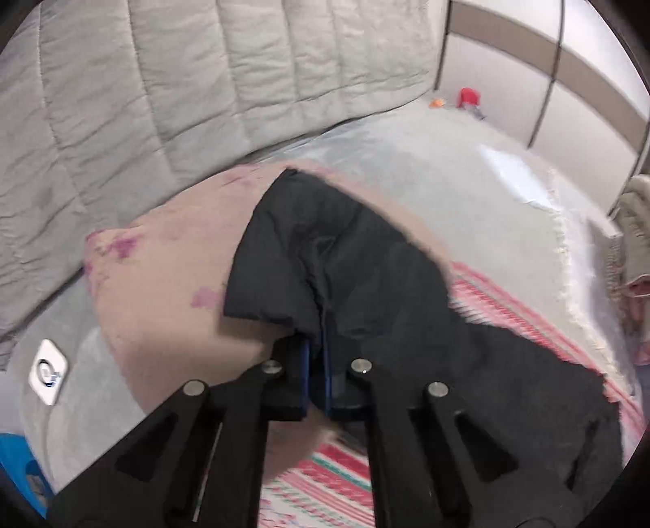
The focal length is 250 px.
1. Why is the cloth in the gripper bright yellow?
It's black, not yellow.
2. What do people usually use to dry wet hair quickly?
A hair dryer
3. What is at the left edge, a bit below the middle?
It is a small white square tag with a dark round mark on it.
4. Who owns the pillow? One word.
Unknown
5. The point near column 162, row 81 closer than the spot at column 330, row 462?
No
6. I'd like to know the distance between the striped blanket near column 507, row 308 and the point near column 162, row 81. (in millimetres) Leave out the unit.
599
